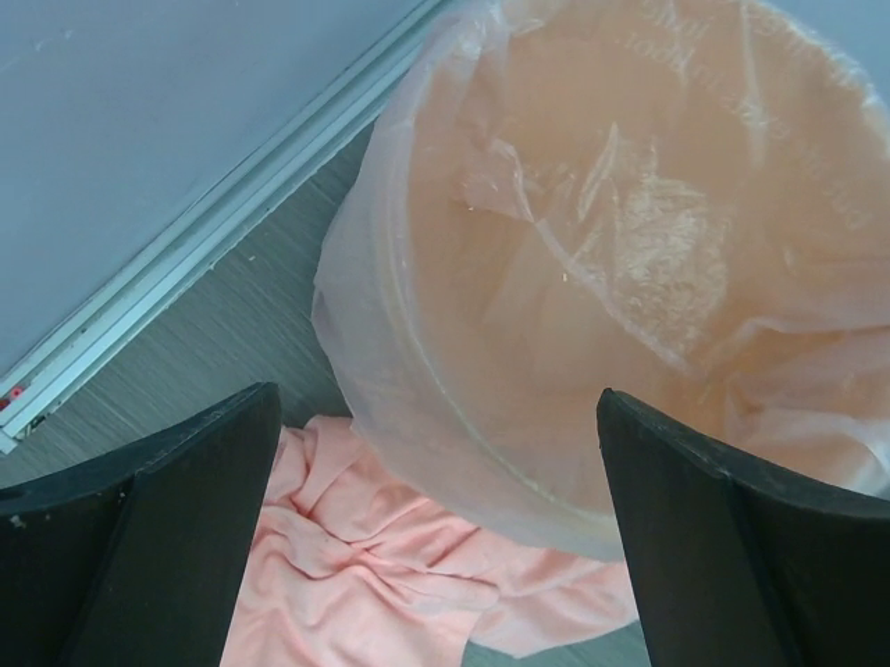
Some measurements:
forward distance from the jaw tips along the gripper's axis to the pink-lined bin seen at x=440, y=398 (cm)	2.3
